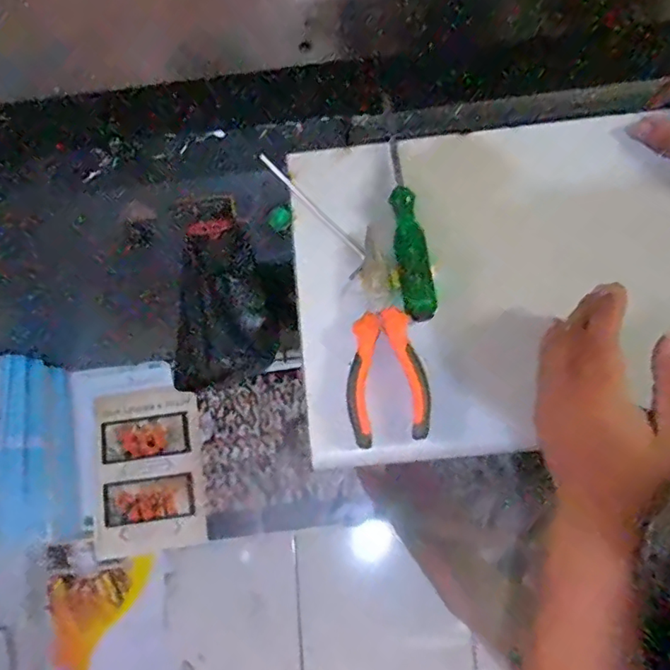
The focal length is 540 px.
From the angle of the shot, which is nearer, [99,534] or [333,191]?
[333,191]

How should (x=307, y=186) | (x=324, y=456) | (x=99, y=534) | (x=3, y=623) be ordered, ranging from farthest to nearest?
(x=99, y=534)
(x=3, y=623)
(x=307, y=186)
(x=324, y=456)

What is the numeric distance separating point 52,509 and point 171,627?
1.013 ft

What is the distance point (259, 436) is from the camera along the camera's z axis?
1036mm

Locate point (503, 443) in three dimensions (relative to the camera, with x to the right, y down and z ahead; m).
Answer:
(0.119, 0.076, 0.376)

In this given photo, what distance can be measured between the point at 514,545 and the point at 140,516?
2.617ft

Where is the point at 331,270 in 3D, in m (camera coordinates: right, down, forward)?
(-0.003, -0.049, 0.408)

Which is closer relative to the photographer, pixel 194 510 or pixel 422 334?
pixel 422 334

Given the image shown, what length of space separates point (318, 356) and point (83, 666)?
0.93 m

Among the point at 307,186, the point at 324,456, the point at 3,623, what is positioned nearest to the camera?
the point at 324,456

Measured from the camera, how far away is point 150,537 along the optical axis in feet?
3.35

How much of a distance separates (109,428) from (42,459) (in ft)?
0.43

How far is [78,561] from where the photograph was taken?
1005mm

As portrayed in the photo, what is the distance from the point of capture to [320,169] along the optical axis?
42.6 cm

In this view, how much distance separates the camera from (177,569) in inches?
39.96

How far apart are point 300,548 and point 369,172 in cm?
79.2

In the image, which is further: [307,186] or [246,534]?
[246,534]

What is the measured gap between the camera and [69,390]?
101.3cm

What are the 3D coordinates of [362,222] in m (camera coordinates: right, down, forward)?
(0.021, -0.086, 0.410)

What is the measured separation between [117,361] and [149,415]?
12.3 cm

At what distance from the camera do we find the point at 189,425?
1.05 meters

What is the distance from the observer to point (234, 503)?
1025mm

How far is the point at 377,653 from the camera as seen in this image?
967mm
